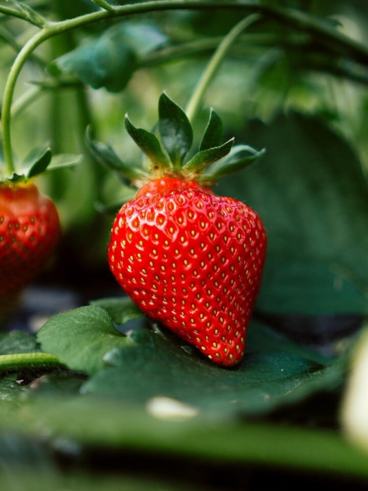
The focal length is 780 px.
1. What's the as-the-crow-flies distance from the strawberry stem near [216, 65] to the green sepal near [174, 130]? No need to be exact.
0.03 m.
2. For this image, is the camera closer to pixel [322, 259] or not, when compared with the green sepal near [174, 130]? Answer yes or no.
No.
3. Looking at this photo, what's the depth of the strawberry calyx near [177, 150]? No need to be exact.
0.17 m.
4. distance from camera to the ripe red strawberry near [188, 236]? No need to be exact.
0.16 m.
